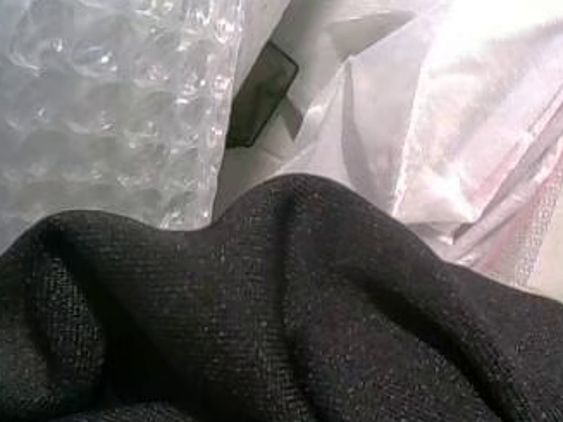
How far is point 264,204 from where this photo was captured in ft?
0.26

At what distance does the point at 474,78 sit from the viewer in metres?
0.34

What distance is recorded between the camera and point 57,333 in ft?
0.25

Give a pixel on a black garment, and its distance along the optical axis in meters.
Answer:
(283, 412), 0.065 meters

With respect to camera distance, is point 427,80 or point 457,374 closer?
point 457,374

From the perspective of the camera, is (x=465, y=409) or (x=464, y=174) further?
(x=464, y=174)

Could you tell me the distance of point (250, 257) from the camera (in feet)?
0.24

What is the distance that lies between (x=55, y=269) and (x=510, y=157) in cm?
30.3

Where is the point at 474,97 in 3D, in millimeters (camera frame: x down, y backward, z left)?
(-56, -342, -95)

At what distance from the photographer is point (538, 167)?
34.9 cm

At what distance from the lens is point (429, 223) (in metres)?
0.35

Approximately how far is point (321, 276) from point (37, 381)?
0.03 meters

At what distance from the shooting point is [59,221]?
0.08 meters

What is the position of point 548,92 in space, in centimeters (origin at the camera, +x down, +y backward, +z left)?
(-5.9, -33.9, -13.2)

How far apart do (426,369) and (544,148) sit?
31.4cm

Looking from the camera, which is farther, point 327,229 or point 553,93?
point 553,93

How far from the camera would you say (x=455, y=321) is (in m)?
0.06
